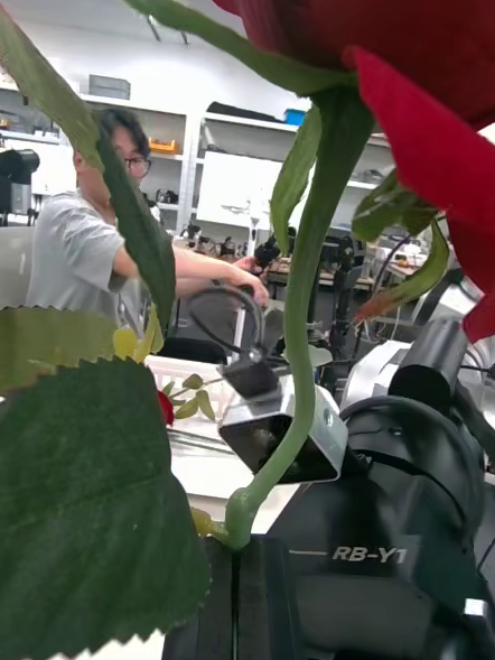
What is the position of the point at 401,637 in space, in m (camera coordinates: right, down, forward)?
(0.054, 0.108, 0.153)

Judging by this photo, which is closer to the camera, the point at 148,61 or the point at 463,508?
the point at 463,508

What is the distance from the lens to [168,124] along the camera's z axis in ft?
16.645

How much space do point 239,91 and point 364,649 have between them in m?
5.817

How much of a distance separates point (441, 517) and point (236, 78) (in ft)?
19.054

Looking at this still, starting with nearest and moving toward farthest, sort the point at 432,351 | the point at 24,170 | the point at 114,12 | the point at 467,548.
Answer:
the point at 467,548 → the point at 432,351 → the point at 24,170 → the point at 114,12

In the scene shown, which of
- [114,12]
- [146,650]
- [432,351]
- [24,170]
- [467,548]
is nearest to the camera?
[467,548]

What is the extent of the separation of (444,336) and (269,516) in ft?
1.465

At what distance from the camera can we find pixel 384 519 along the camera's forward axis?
18.5 centimetres

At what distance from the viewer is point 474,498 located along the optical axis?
0.703 feet

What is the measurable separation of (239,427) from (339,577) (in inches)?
2.60

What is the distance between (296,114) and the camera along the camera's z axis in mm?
5278

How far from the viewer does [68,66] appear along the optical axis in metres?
4.911

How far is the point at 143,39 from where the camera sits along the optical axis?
16.170 ft

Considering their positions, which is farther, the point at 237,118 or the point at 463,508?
the point at 237,118

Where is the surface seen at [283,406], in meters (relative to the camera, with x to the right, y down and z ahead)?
(0.014, 0.029, 0.168)

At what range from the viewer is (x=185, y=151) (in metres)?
5.139

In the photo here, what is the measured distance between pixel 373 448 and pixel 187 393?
26.36 inches

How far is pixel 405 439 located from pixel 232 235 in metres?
3.090

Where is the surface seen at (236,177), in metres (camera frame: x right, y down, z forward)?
(-0.073, -1.041, 2.990)

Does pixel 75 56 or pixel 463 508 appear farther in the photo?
pixel 75 56

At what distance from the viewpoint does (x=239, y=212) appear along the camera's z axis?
303.3 centimetres

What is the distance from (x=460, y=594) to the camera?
16.0 cm
